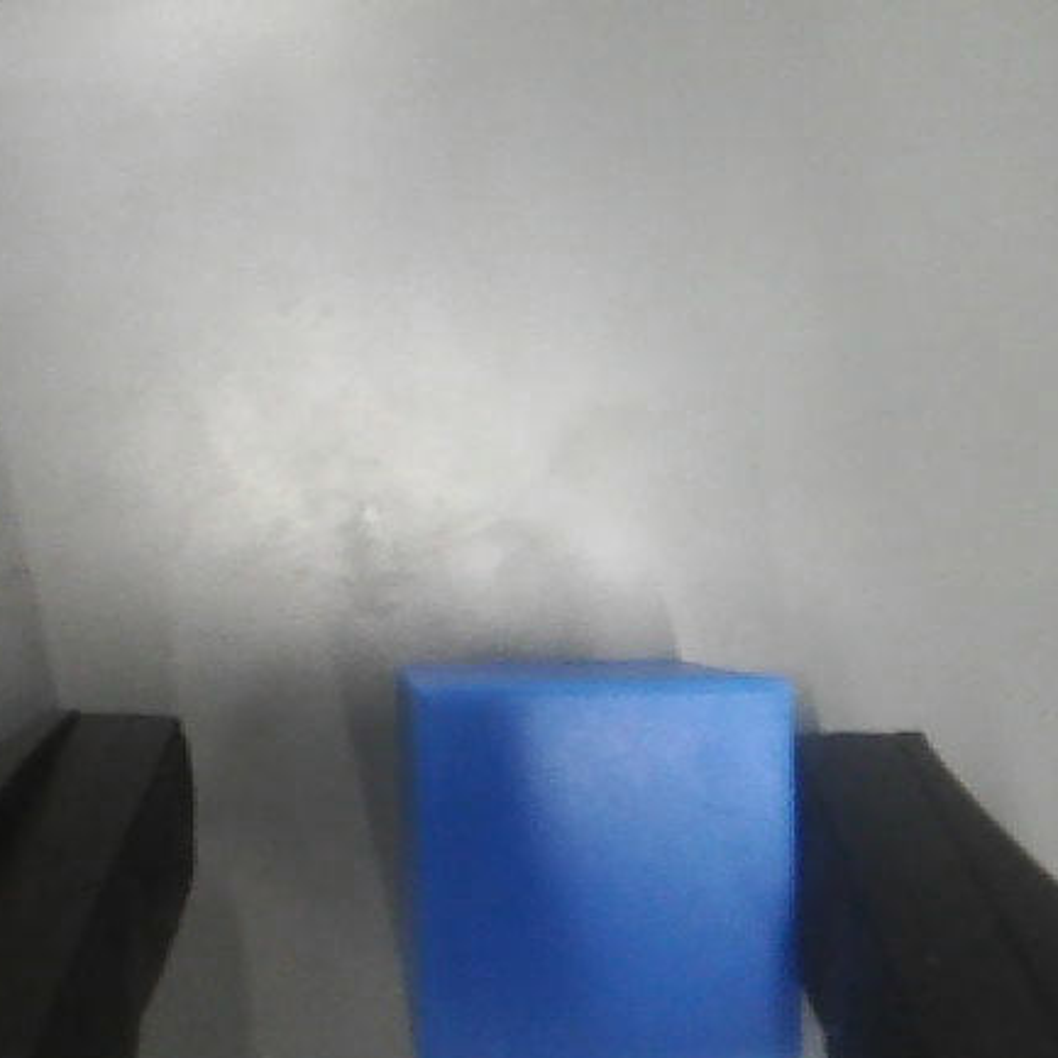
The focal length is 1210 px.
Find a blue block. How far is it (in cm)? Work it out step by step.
Pixel: (602, 807)
Edge pixels: (406, 875), (792, 867)
Span in the image = sqrt((792 - 406)^2 + (875 - 867)^2) = 386 px
Real span: about 3.5 cm
Depth = focal length * real span / span in the image = 1210 * 3.5 / 386 = 11.0 cm
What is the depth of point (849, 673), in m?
0.155
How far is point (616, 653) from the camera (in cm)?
15.1
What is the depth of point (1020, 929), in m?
0.085
